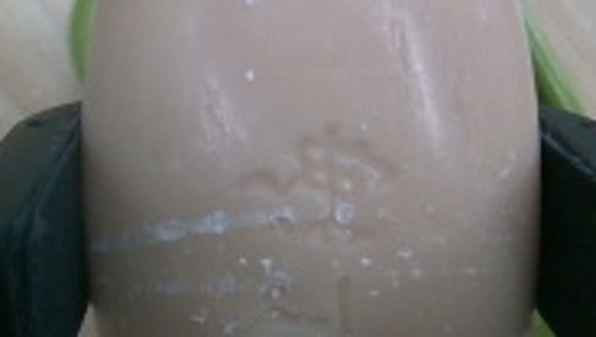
From the camera, how far is the pale pink oval soap bar @ 315,183?
Answer: 0.076 m
From the camera, how far is point 568,40?
Answer: 0.201 m
From the camera, how far is point 251,147?
Answer: 0.076 m
